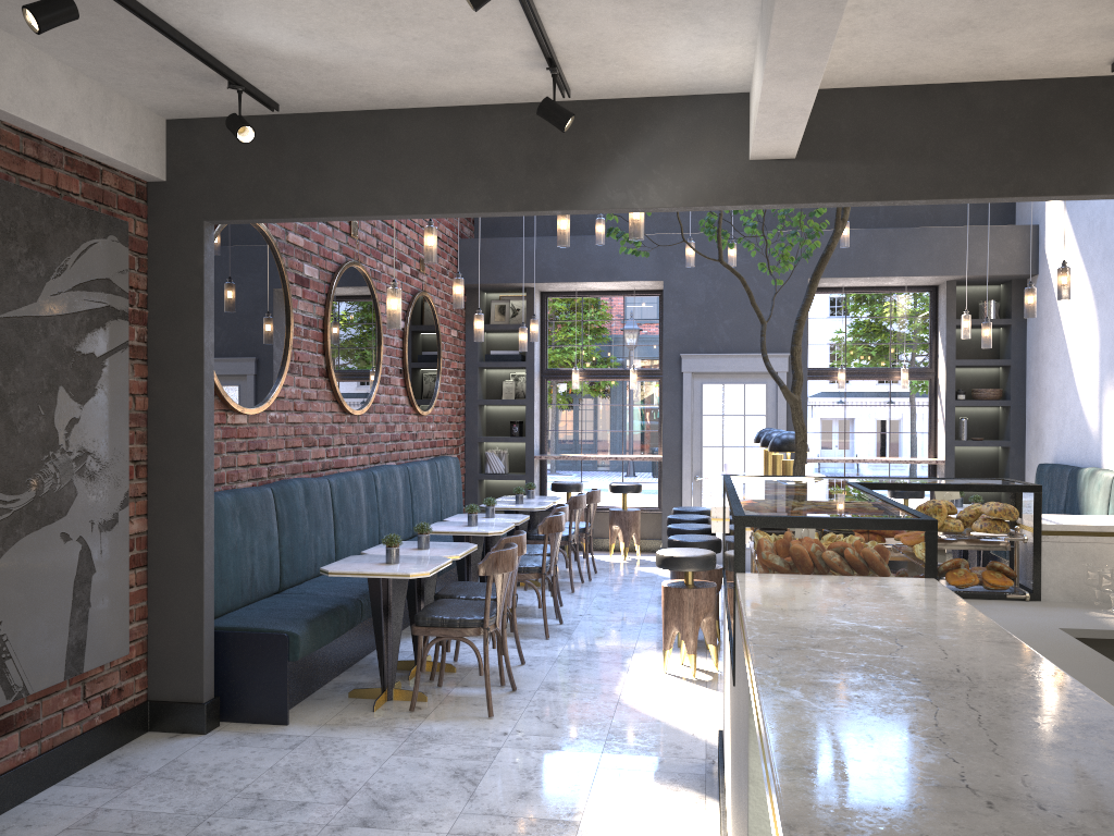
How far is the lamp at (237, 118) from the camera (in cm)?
413.4
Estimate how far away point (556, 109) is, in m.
3.883
